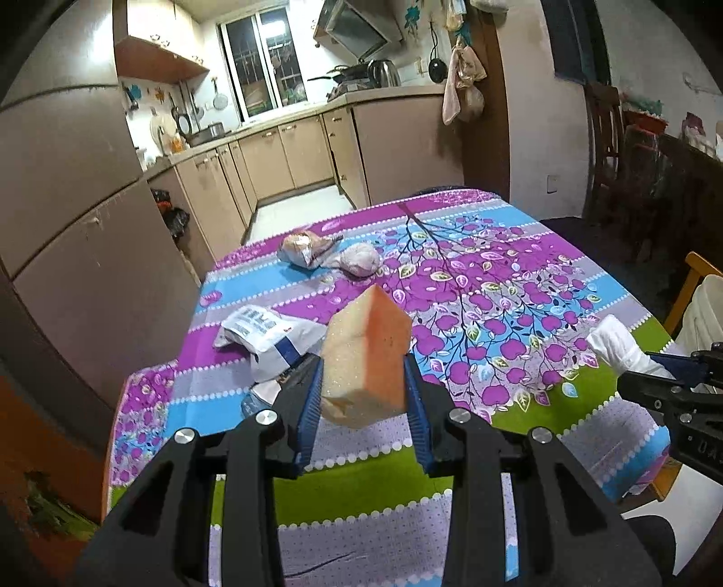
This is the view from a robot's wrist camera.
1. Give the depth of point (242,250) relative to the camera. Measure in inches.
20.1 in
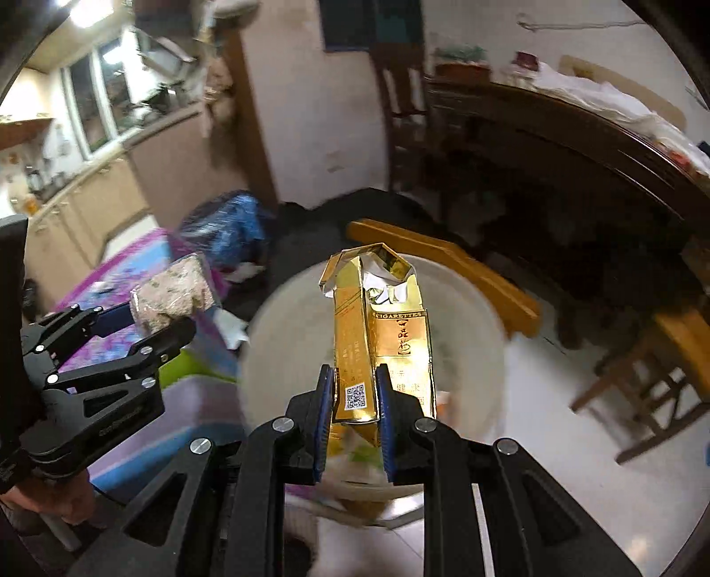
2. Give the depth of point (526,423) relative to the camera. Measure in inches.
25.4 in
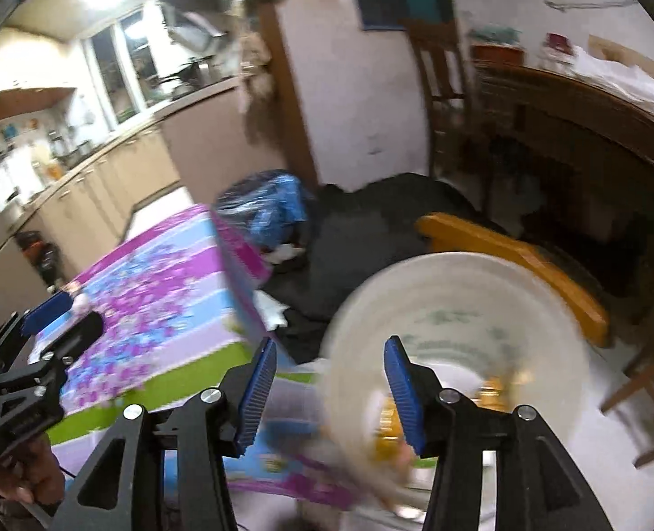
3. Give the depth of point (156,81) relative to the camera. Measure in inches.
83.0 in
